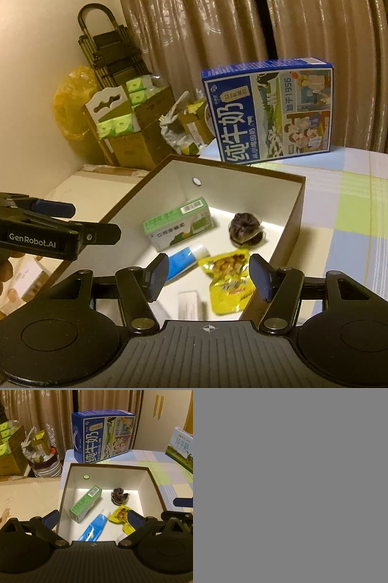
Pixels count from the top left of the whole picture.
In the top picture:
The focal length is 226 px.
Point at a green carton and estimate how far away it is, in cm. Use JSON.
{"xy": [177, 223], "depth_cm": 36.2}
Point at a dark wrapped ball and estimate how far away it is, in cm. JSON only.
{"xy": [245, 229], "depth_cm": 34.1}
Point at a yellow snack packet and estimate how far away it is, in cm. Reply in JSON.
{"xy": [228, 279], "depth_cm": 30.5}
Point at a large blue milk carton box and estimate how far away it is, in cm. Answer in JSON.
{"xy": [270, 110], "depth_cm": 42.3}
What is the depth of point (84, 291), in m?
0.068
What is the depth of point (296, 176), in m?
0.283
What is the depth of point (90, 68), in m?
1.131
